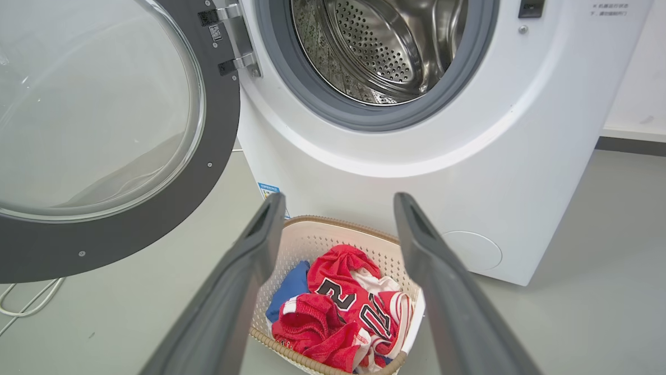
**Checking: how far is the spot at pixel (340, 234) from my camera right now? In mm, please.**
Looks like 553 mm.

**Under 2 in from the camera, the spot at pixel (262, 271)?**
No.

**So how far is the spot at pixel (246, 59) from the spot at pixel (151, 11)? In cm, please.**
That's roughly 14.9 cm.

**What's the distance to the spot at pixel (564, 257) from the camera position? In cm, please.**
Close to 56.4 cm.

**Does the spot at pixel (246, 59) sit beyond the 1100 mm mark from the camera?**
No.

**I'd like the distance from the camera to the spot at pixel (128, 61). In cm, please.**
36.6 cm or so.

